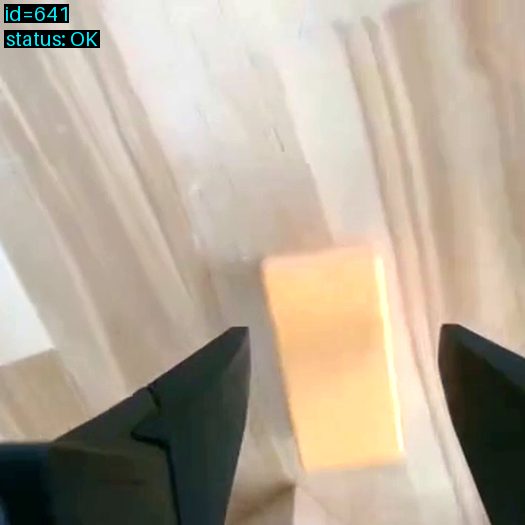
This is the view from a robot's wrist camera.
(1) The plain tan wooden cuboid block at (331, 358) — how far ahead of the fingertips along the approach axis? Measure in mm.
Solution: 13 millimeters
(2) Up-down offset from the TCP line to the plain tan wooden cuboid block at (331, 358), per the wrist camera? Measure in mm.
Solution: down: 12 millimeters
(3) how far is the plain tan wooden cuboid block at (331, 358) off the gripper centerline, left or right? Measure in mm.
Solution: left: 3 millimeters
